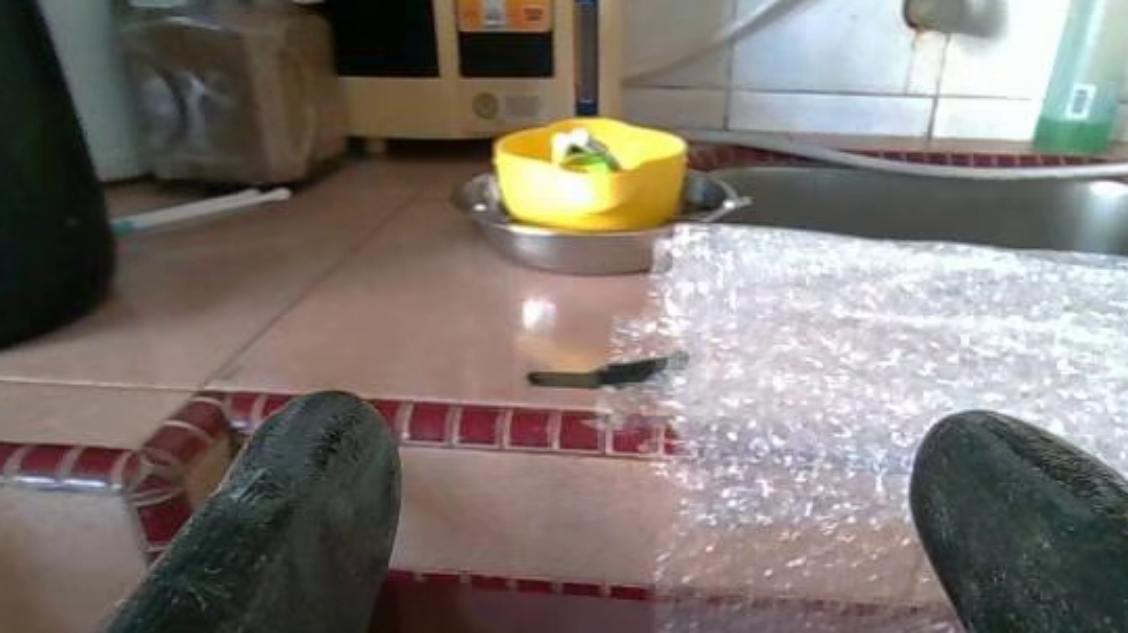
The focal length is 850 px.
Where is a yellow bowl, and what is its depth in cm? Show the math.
Position in the image: (544, 195)
Opposite edges: (498, 174), (684, 174)
Span in pixels = 684 - 498 = 186 px
Actual span: about 10.1 cm
Depth = focal length * actual span / span in pixels = 850 * 10.1 / 186 = 46.2 cm
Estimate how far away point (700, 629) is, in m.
0.35
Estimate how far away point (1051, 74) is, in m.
0.72
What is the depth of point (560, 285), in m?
0.43
